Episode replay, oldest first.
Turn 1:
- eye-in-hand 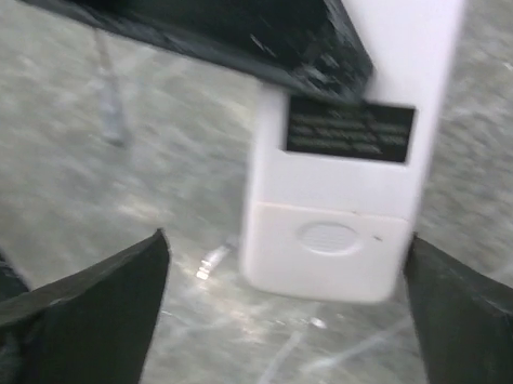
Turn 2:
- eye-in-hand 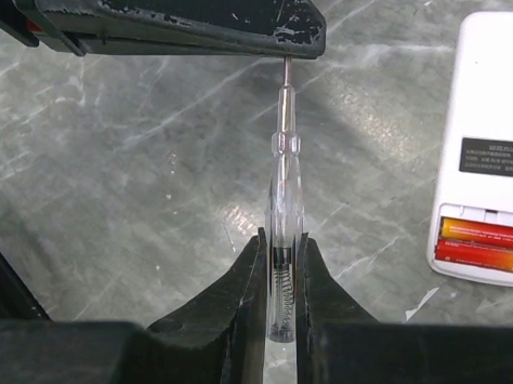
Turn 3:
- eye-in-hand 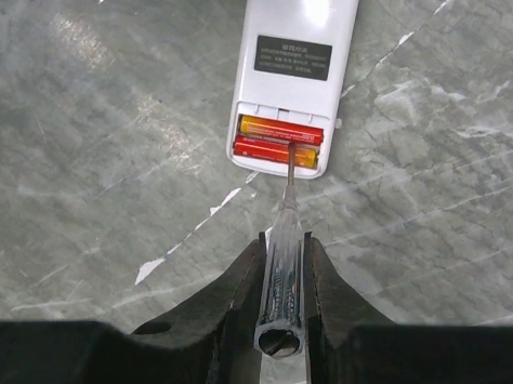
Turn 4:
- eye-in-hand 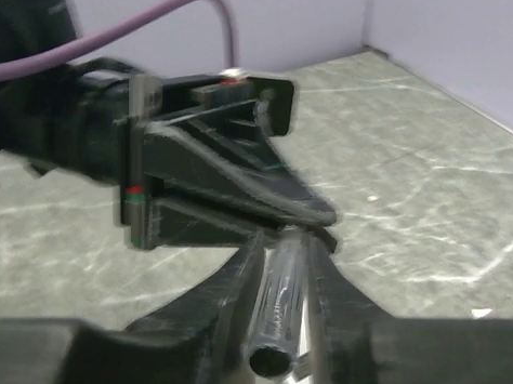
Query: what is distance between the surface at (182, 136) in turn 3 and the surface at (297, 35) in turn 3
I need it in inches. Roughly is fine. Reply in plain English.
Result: My estimate is 3 in.
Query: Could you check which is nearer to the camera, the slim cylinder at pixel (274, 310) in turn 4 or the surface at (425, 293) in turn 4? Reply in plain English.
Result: The slim cylinder at pixel (274, 310) in turn 4 is nearer the lens.
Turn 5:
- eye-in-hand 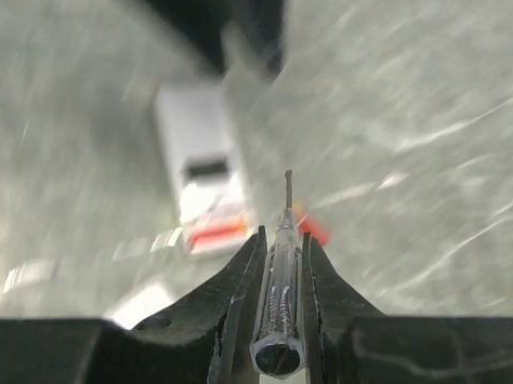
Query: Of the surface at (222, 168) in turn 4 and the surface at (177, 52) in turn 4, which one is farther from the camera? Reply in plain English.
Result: Looks like the surface at (177, 52) in turn 4.
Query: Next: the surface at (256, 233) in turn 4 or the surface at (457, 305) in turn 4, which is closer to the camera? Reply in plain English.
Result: The nearer one is the surface at (256, 233) in turn 4.
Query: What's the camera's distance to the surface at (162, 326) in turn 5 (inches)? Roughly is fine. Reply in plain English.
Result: Looks like 3 in.
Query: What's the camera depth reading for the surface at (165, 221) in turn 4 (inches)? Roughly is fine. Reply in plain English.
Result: Approximately 7 in.
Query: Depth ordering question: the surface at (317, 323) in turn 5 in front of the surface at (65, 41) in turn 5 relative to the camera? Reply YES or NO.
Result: YES
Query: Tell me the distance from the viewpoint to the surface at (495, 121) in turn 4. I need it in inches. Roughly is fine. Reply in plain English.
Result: Its depth is about 25 in.
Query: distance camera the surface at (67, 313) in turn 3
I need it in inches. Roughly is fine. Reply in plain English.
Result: Approximately 11 in.
